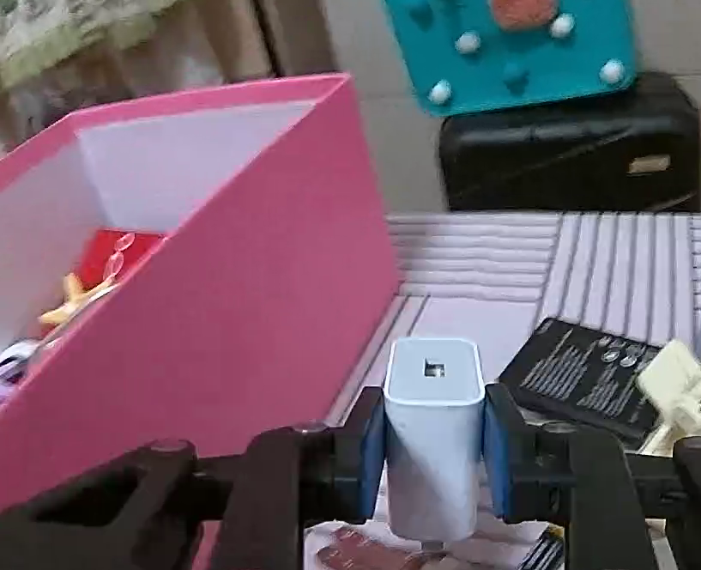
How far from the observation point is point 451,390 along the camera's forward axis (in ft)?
0.406

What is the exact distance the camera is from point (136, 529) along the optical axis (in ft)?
0.224

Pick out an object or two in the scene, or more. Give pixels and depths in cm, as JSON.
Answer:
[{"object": "teal bag", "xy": [516, 24], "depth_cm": 72.7}, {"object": "red key tag", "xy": [371, 556], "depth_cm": 20.6}, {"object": "cream hair clip", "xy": [692, 393], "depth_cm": 17.2}, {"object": "black battery", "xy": [577, 376], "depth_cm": 23.9}, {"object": "black suitcase", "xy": [568, 153], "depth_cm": 77.7}, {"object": "white charger cube", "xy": [432, 410], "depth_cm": 11.9}]

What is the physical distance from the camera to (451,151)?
0.836 meters

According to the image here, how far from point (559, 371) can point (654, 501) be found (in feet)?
0.551

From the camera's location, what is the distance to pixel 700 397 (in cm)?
17.1

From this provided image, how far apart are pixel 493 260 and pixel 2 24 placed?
0.921m

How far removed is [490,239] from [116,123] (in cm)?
23.0

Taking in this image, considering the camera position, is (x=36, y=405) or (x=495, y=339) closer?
(x=36, y=405)

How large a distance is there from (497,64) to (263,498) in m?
0.810

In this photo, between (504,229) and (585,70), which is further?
(585,70)

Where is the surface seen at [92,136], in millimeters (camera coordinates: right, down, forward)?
(-164, -91, 372)

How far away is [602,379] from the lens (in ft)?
0.769

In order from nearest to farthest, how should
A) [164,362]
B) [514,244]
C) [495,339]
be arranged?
[164,362] < [495,339] < [514,244]

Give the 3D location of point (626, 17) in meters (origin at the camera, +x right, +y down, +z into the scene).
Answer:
(0.343, -0.339, 0.703)

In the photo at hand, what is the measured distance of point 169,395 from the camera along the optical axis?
186 mm

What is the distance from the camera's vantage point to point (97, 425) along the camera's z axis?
0.528ft

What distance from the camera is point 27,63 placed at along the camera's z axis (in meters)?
0.894
